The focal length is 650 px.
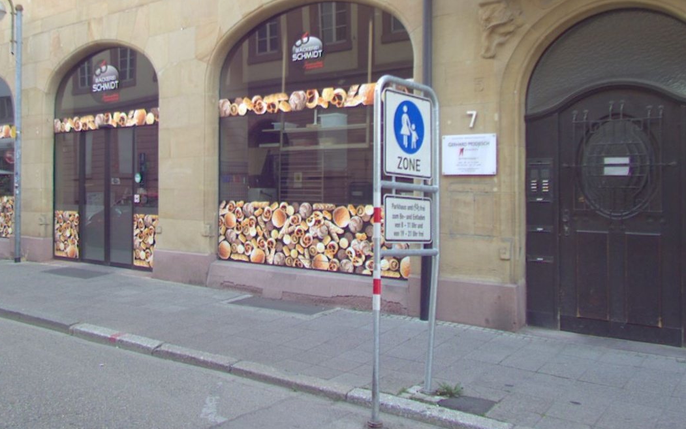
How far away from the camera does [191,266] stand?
900 cm

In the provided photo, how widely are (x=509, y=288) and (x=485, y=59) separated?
220cm

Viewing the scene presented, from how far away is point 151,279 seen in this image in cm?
939

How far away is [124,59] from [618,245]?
8641mm

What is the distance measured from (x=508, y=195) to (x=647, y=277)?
1336mm

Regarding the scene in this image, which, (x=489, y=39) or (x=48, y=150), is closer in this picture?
(x=489, y=39)

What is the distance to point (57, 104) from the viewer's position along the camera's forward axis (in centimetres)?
1121

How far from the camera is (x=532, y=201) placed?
6964 millimetres

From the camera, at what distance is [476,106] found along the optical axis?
6.88m

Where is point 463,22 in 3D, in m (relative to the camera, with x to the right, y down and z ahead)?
(1.20, -1.91, 6.89)

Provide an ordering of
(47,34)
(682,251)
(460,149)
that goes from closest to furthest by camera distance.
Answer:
(682,251) → (47,34) → (460,149)

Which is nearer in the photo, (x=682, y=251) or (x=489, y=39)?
(x=682, y=251)

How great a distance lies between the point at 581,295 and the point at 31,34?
9766 millimetres

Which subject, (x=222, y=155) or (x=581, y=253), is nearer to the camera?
(x=581, y=253)

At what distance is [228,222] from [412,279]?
2721 millimetres

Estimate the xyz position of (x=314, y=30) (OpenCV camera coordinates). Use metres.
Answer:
(-0.43, -2.71, 9.84)

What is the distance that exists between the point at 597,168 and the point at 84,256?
8115mm

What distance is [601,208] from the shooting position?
6.57 m

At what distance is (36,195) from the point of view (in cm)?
1107

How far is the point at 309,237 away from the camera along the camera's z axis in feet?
27.0

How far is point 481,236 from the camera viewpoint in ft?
22.7

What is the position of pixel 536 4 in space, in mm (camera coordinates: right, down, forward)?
(1812, -1956, 6571)

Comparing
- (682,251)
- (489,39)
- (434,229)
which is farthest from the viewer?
(489,39)
